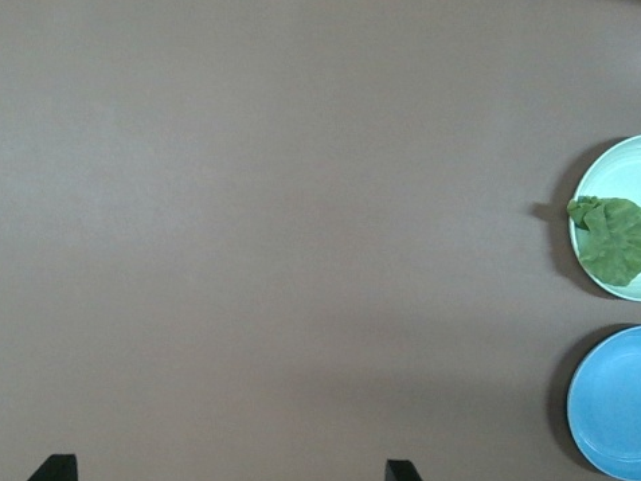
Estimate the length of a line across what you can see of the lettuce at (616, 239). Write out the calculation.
True span ≈ 10.7 cm
Edges: (606, 198), (628, 282)
Apparent span = √((628 - 606)² + (282 - 198)²) = 87 px
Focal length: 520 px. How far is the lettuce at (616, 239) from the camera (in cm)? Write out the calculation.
Distance from the camera = focal length · true span / apparent span = 520 · 10.7 / 87 = 64.0 cm
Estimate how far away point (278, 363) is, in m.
0.639
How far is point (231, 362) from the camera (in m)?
0.637
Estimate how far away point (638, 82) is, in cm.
62.0
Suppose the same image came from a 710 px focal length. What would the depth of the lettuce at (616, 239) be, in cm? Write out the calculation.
Distance from the camera = focal length · true span / apparent span = 710 · 10.7 / 87 = 87.3 cm
